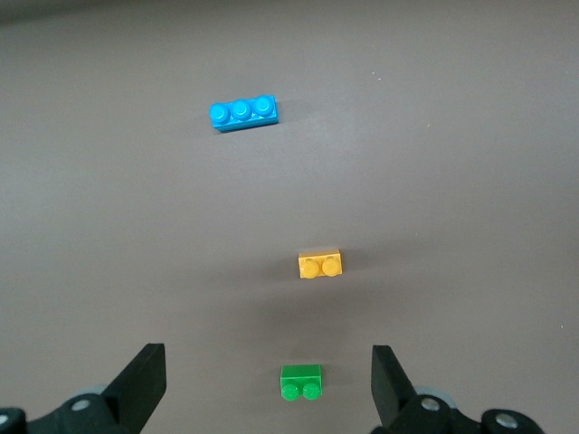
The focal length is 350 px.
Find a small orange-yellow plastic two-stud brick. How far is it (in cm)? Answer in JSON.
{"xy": [324, 262], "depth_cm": 50.8}
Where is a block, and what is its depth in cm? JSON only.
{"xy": [256, 112], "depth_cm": 49.8}
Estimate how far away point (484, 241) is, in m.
0.54
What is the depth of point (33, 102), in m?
0.55
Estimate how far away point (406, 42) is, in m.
0.52
